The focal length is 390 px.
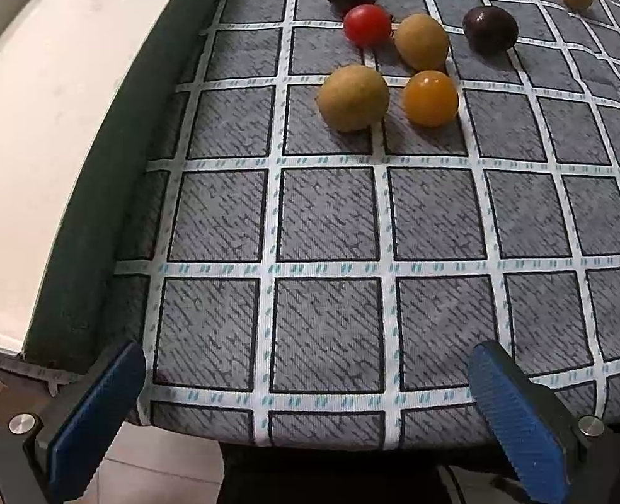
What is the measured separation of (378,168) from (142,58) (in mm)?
99

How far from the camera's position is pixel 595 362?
10.8 centimetres

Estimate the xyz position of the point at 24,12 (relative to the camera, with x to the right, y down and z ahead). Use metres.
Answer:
(-0.233, -0.190, 0.205)

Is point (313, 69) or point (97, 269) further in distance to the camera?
point (313, 69)

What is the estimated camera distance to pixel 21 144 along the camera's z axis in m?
0.150

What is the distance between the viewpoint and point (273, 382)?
113mm

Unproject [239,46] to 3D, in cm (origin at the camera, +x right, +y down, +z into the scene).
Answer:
(-3.4, -9.9, 16.7)

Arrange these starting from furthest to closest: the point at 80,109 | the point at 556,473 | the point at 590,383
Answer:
1. the point at 80,109
2. the point at 590,383
3. the point at 556,473

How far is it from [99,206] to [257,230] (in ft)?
0.181

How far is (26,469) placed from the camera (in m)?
0.049

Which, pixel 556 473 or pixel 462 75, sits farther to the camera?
pixel 462 75

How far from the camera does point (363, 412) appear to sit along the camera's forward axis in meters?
0.108

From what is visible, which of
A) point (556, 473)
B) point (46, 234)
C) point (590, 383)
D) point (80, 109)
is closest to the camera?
point (556, 473)

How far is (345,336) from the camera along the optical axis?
11.8 centimetres

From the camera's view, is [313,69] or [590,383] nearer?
[590,383]

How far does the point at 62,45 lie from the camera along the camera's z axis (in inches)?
6.98

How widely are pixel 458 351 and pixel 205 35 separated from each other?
0.597ft

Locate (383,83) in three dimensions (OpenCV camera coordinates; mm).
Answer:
(27, -61, 131)

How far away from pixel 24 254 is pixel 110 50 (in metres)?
0.117

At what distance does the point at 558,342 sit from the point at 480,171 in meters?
0.071

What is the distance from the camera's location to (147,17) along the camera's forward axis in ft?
0.586

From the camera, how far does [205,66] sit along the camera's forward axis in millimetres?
163
